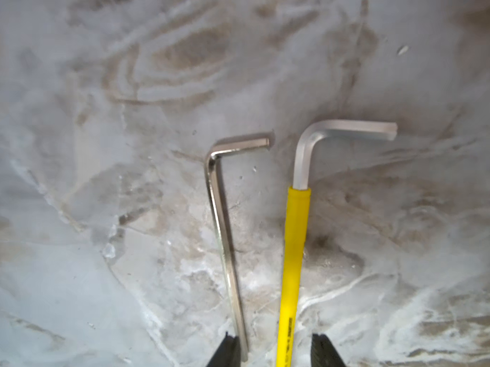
Input: Which side of the fingers is the yellow sleeve located at (291, 276) on, and how far over? Measure in centimetres.
Output: 0.6 to the right
Input: What's the approach-axis offset to the yellow sleeve located at (291, 276) from the fingertips? Measure in centimetres.
Output: 2.3
